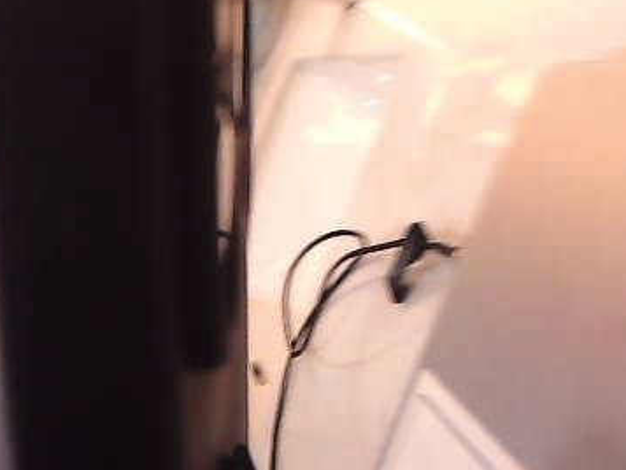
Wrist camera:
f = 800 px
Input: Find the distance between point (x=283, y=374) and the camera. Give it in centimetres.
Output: ~57.6 cm.
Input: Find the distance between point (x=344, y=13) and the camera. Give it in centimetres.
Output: ~76.1 cm.
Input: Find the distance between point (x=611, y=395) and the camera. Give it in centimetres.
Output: ~23.1 cm.
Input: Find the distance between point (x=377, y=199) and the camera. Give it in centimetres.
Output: ~50.8 cm.
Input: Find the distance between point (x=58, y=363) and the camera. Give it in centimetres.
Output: ~6.5 cm.
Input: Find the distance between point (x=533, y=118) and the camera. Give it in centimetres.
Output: ~32.0 cm.
